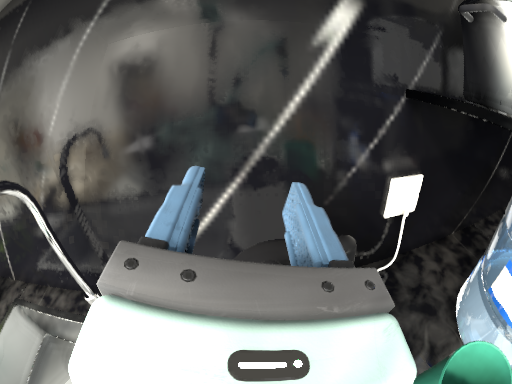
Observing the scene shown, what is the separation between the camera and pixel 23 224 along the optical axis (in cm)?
30.6

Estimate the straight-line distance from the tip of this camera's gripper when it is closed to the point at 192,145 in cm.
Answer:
16.4

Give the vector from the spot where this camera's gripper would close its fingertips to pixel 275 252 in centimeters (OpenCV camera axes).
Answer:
(2.7, 6.4, 7.0)

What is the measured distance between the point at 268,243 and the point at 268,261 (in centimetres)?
5.3

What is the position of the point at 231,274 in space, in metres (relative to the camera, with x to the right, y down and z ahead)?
(-0.007, 0.024, 0.061)

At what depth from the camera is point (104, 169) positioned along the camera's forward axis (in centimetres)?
28.1

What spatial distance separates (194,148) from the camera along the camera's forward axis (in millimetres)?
285

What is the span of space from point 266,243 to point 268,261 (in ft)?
0.177

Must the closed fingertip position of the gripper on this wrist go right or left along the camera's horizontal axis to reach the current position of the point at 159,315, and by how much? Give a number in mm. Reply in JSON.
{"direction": "left", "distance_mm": 16}

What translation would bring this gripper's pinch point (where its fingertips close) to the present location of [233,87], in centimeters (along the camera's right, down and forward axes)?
(-2.1, -13.1, 9.9)

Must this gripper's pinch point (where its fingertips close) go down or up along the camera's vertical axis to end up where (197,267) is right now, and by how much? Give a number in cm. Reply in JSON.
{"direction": "down", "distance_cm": 2.2}

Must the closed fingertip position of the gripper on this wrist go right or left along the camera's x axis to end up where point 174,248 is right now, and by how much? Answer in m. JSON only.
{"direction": "left", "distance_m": 0.024}

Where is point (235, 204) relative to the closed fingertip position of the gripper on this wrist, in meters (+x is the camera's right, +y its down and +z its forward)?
(-0.024, 0.019, 0.179)

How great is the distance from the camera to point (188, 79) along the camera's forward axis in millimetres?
240

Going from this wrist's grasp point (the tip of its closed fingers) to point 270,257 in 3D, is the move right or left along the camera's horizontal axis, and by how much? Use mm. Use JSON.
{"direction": "right", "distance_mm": 22}

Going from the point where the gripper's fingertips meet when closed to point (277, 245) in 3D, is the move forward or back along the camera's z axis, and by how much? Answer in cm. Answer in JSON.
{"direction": "forward", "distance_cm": 8.1}

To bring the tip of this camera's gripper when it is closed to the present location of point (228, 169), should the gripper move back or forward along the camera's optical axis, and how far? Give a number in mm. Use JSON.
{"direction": "forward", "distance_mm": 151}

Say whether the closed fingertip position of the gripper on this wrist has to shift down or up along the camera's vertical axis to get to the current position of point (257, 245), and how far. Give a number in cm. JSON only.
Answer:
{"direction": "down", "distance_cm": 6.0}

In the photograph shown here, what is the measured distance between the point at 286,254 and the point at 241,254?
49mm

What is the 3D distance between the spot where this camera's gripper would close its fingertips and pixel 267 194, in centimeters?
17.8
